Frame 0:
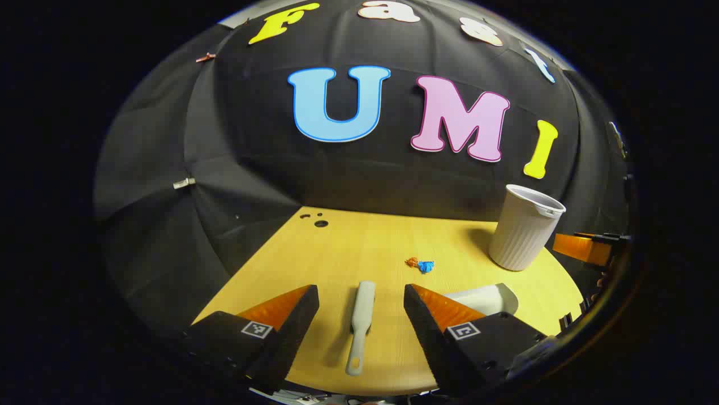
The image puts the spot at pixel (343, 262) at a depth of 43.3cm.
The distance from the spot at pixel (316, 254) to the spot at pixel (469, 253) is 44.2cm.
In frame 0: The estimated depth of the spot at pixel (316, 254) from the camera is 45.5cm.
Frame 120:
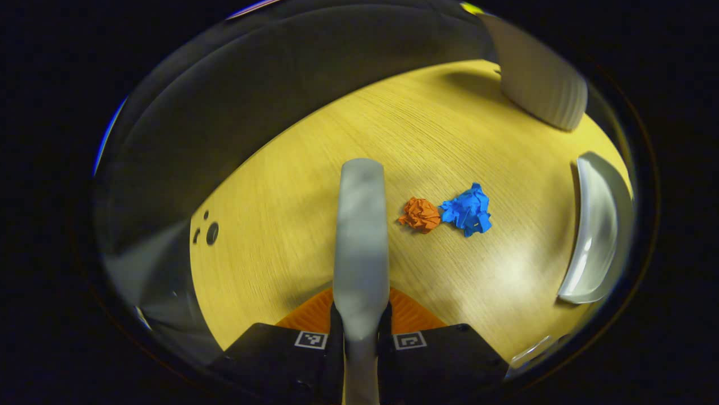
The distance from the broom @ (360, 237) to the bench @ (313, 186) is 14.5cm.
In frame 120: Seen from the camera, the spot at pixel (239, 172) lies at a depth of 33.0cm.
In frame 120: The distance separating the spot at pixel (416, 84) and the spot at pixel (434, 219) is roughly 32.2cm.
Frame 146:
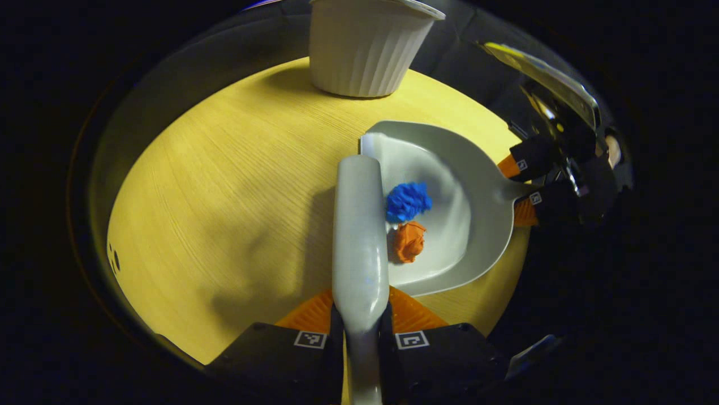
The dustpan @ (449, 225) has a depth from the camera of 19.7cm.
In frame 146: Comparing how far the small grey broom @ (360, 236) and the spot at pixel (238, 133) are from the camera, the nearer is the small grey broom @ (360, 236).
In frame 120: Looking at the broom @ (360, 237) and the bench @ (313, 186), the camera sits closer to the broom.
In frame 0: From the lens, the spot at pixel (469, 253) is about 44.6cm away.
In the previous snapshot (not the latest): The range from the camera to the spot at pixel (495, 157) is 17.3cm.
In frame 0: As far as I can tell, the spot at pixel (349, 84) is 39.1cm from the camera.
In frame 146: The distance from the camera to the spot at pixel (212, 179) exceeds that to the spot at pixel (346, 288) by 8.4cm.
